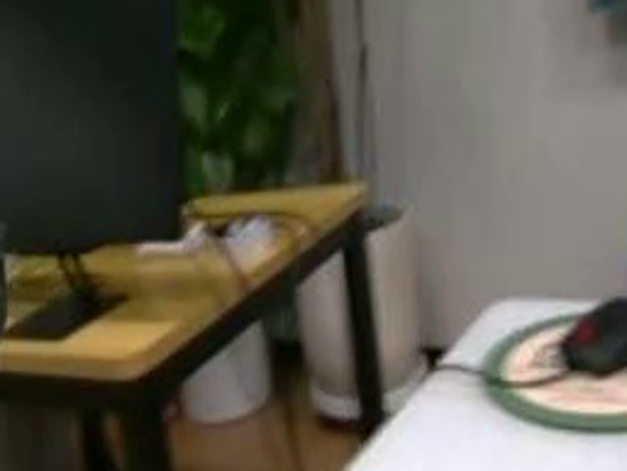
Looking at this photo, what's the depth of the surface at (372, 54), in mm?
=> approximately 2858 millimetres
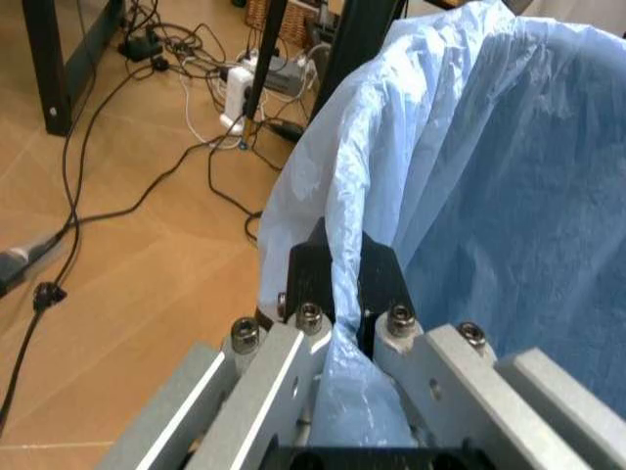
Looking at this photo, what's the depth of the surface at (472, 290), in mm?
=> approximately 199 millimetres
